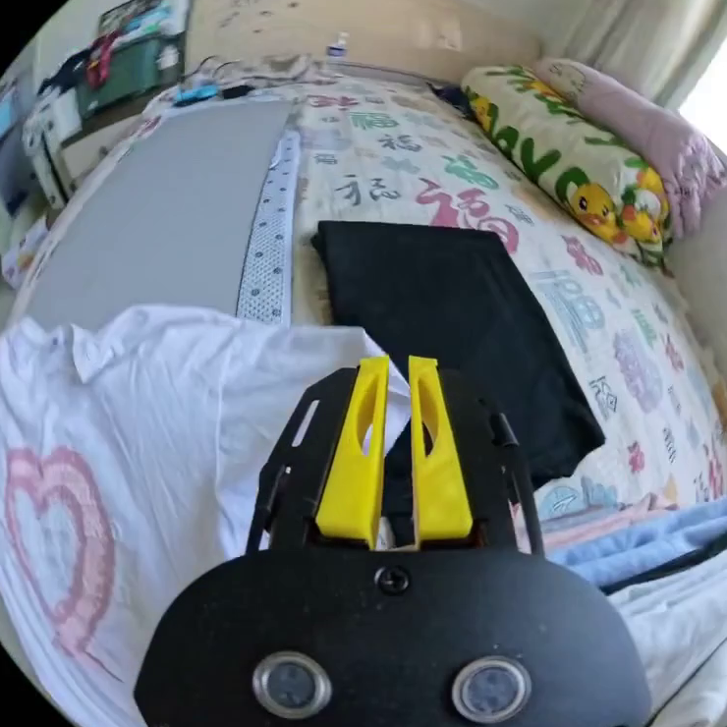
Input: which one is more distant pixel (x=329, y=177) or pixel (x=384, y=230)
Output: pixel (x=329, y=177)
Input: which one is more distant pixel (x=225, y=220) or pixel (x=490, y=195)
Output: pixel (x=490, y=195)
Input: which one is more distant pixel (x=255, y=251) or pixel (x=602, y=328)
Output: pixel (x=602, y=328)
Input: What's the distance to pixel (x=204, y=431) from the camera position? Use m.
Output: 0.365m
